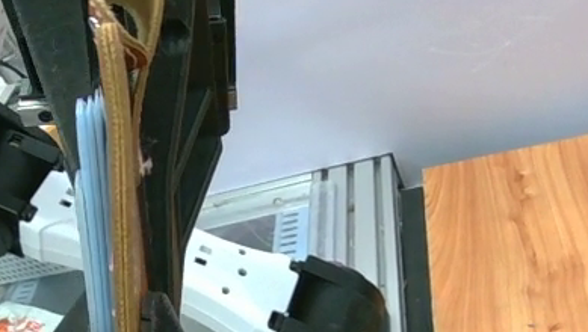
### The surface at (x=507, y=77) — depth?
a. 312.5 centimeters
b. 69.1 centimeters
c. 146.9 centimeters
b. 69.1 centimeters

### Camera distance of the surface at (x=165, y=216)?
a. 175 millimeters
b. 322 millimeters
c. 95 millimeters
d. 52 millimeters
a. 175 millimeters

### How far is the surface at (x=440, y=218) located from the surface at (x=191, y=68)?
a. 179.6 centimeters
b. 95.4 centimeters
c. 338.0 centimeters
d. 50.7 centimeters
d. 50.7 centimeters

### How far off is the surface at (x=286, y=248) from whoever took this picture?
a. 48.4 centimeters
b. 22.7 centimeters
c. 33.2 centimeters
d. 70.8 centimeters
d. 70.8 centimeters

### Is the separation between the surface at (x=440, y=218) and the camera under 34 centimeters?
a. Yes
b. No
b. No

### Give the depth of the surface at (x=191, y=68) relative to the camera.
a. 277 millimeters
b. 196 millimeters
b. 196 millimeters

